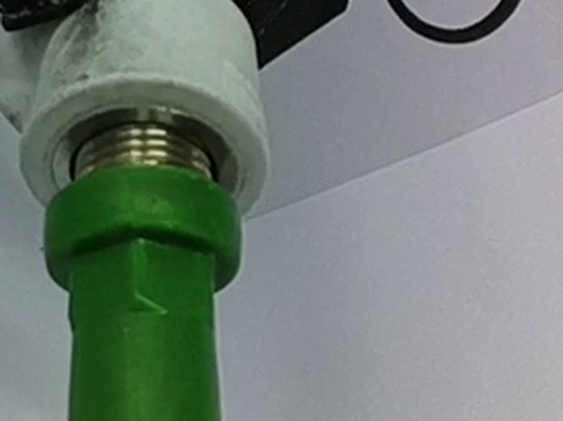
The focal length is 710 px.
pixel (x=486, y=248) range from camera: 72.3 cm
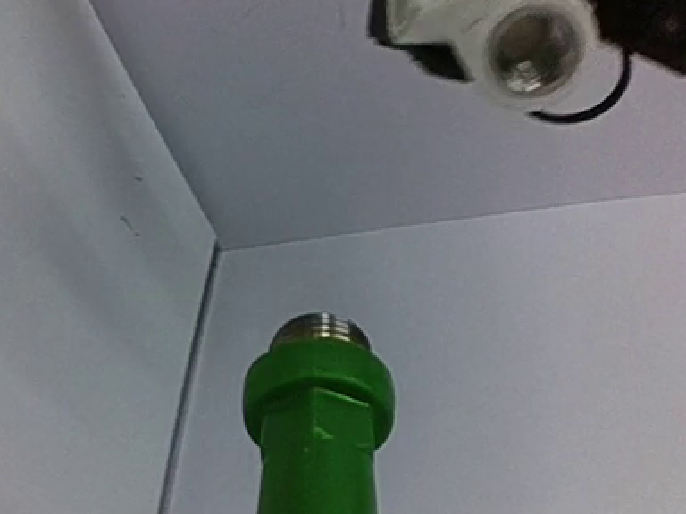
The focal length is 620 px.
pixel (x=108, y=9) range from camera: 62.3 cm
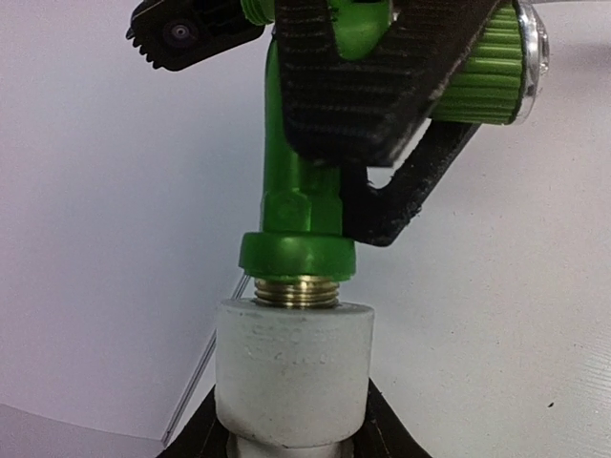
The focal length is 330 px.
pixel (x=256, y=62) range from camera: 58.5 cm
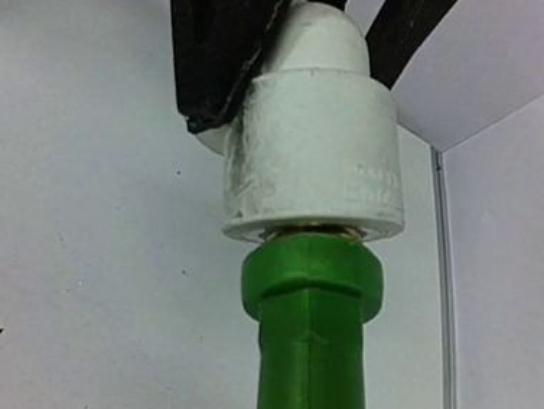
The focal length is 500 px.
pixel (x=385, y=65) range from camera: 11.9 cm
